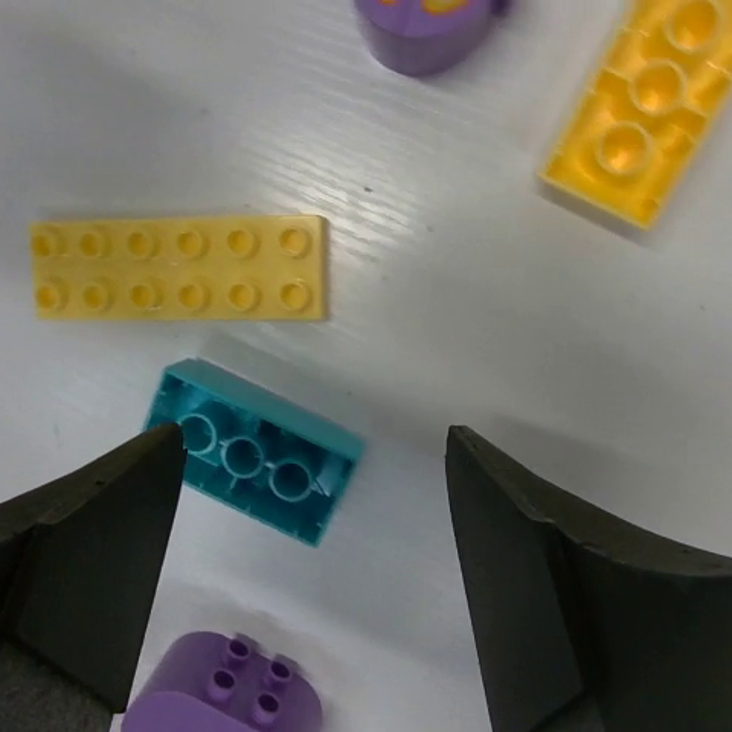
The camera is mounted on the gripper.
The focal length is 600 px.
1. Of the two objects the purple brick at [211, 685] and the small teal brick at [266, 456], which is at the smaller distance from the gripper's fingertips?
a) the purple brick
b) the small teal brick
b) the small teal brick
2. What is the camera-frame offset (left/right, up/down, forward/back) of the small teal brick at [266, 456] relative to the yellow brick at [246, 267]?
a) 0.7cm to the right, 5.6cm up and 0.6cm back
b) 0.7cm to the right, 5.6cm down and 0.6cm back
b) 0.7cm to the right, 5.6cm down and 0.6cm back
